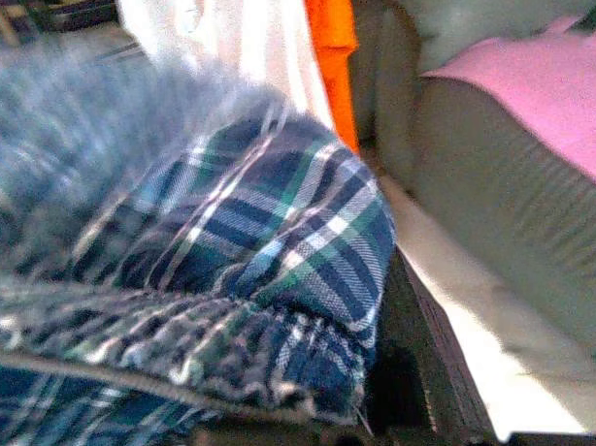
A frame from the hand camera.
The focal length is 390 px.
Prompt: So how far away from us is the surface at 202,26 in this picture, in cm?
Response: The surface at 202,26 appears at a camera distance of 58.3 cm.

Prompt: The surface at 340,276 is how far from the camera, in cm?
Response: The z-distance from the camera to the surface at 340,276 is 6.4 cm.

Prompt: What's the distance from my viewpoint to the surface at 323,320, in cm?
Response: The camera sees the surface at 323,320 at a depth of 6.3 cm.

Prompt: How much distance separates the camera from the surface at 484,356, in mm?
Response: The estimated depth of the surface at 484,356 from the camera is 793 mm.

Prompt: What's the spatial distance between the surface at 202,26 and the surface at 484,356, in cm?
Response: The 3D distance between the surface at 202,26 and the surface at 484,356 comes to 78.9 cm.

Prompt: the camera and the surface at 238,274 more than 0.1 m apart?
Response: no

